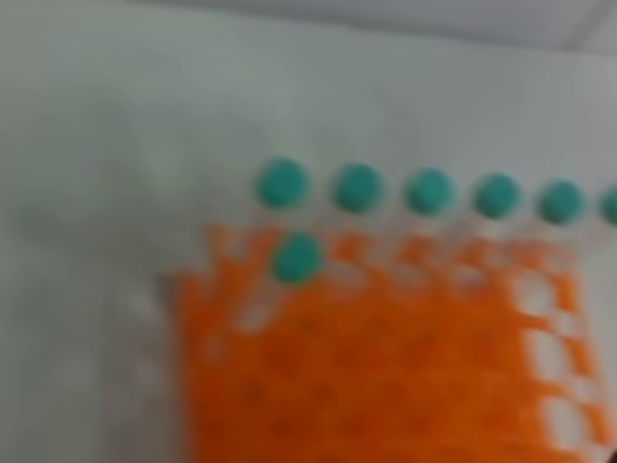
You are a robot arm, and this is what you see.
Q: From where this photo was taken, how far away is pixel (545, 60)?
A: Depth: 761mm.
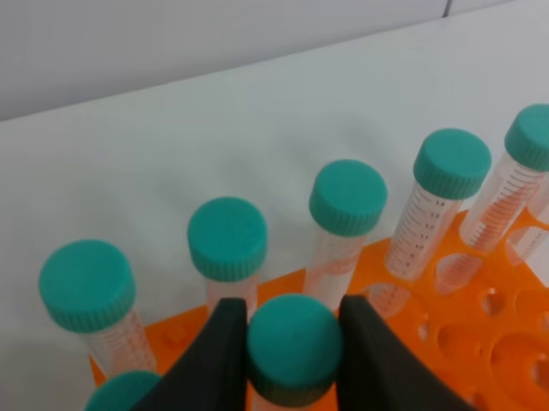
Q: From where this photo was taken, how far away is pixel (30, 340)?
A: Depth: 227mm.
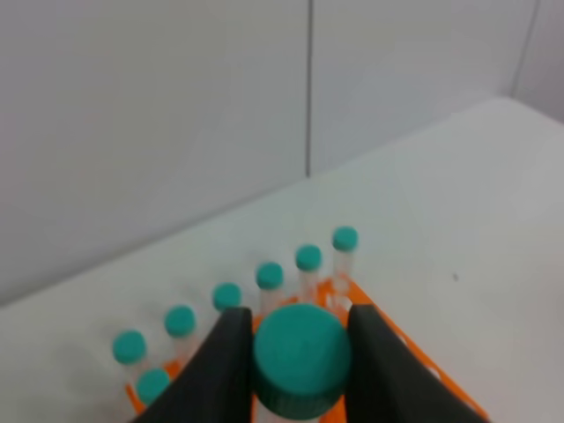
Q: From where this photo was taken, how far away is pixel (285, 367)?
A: Depth: 104mm.
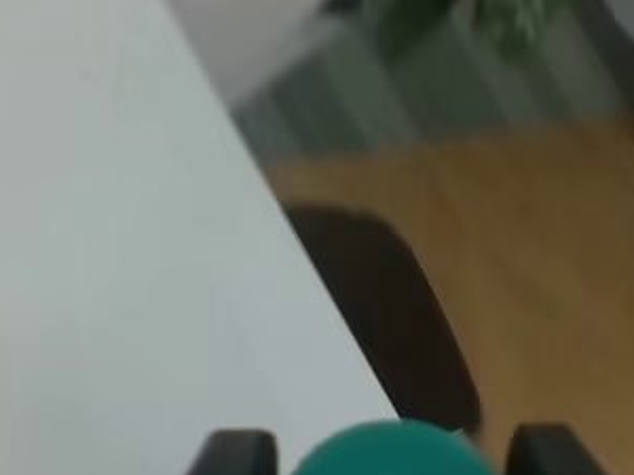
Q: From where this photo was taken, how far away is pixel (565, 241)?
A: Depth: 3070mm.
